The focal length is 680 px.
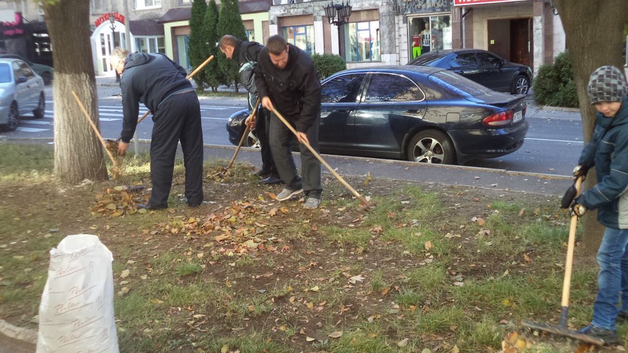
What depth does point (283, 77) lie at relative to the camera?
7.47 metres

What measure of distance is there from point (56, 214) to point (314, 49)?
27.2 metres

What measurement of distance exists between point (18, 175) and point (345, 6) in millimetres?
18232

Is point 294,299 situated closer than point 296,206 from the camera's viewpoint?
Yes

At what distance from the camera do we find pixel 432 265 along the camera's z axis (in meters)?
5.53

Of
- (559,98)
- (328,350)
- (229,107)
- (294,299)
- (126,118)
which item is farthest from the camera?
(229,107)

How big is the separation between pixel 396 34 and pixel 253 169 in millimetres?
22532

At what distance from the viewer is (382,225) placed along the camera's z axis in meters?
6.67

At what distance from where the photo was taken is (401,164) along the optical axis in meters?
9.71

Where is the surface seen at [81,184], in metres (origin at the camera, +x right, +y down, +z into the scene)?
(-3.02, 0.10, 8.87)

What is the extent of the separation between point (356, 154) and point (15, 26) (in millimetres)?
34601

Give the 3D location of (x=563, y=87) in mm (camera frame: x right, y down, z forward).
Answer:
(6771, -2410, 18470)

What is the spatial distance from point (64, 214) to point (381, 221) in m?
3.56

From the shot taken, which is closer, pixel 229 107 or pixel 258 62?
pixel 258 62

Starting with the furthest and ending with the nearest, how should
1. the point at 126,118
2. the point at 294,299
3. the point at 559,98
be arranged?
the point at 559,98, the point at 126,118, the point at 294,299

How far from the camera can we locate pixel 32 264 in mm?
6100

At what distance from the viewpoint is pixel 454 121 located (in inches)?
378

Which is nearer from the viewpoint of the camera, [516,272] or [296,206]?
[516,272]

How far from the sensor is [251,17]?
123ft

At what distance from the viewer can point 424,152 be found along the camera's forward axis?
32.9 feet

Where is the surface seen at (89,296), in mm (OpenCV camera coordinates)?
(-1223, 655, 3725)

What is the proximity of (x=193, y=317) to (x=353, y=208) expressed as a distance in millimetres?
2974

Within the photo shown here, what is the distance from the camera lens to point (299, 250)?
616 centimetres
